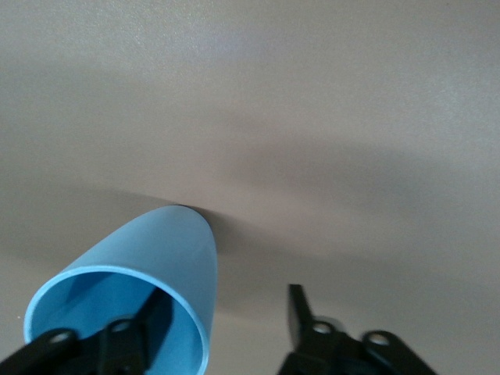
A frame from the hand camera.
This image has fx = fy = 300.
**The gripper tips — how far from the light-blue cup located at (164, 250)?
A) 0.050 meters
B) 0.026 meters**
A) 0.050 meters

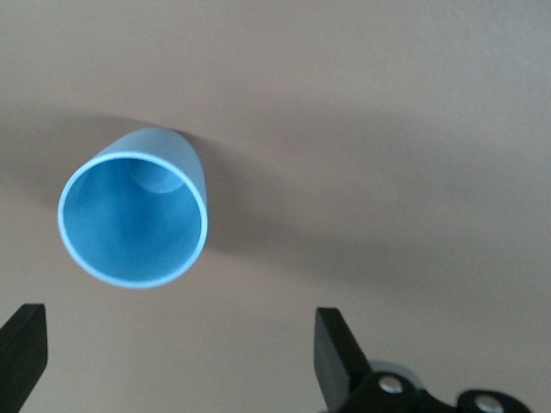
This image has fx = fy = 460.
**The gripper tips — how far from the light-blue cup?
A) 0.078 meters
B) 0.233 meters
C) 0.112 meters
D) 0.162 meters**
D) 0.162 meters

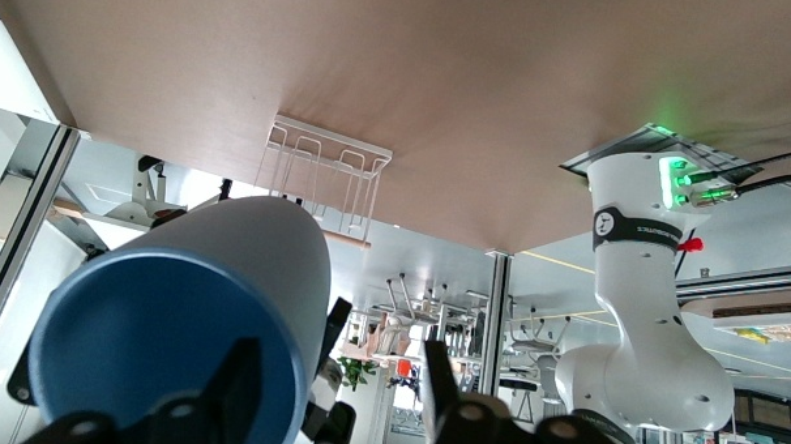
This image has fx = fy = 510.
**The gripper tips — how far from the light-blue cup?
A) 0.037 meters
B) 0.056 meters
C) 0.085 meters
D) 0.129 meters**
C) 0.085 meters

